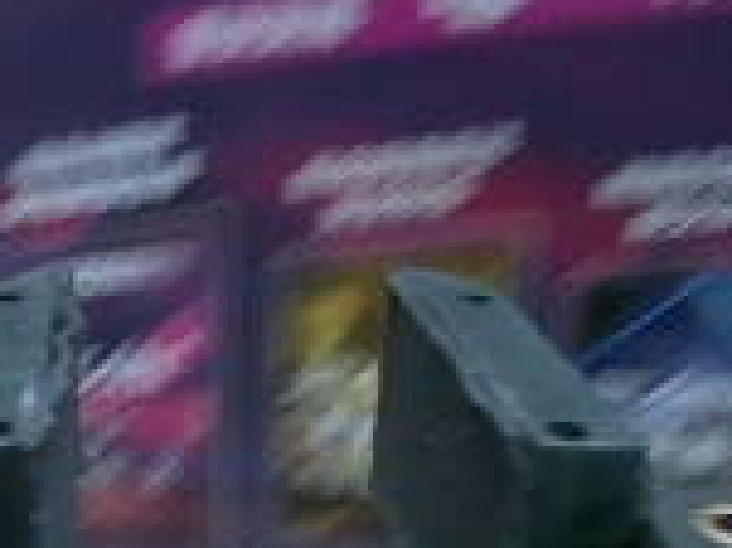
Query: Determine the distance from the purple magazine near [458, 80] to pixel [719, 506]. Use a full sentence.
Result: Measured point to point, the purple magazine near [458, 80] and pixel [719, 506] are 9 centimeters apart.
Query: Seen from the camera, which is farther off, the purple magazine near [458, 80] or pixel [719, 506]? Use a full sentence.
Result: For the purple magazine near [458, 80] versus pixel [719, 506], the deeper object is the purple magazine near [458, 80].
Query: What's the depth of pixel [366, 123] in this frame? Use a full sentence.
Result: Relative to the camera, pixel [366, 123] sits at a depth of 16 centimeters.
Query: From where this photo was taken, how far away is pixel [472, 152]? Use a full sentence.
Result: The depth of pixel [472, 152] is 16 centimeters.
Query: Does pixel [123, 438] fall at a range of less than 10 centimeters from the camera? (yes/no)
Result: No
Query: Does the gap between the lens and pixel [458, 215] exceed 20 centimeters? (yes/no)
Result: No
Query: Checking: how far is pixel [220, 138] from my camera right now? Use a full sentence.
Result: The distance between the lens and pixel [220, 138] is 16 centimeters.
